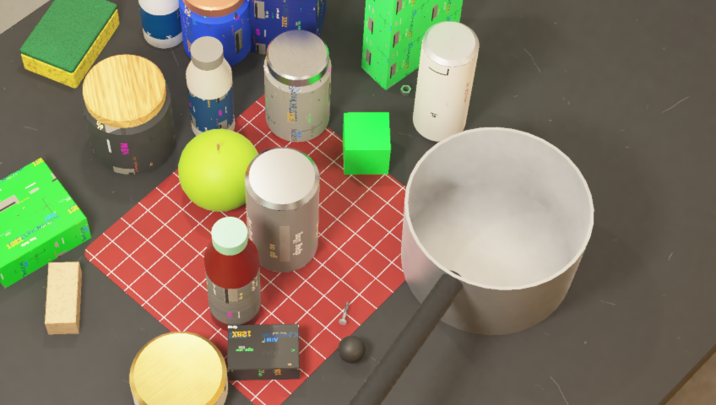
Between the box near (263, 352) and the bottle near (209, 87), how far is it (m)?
0.26 metres

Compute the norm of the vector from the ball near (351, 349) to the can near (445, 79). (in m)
0.27 metres

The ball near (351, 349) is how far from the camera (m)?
1.30 metres

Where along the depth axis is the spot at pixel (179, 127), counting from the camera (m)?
1.44 metres

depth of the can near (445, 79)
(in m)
1.35 metres

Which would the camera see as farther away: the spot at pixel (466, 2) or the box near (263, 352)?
the spot at pixel (466, 2)

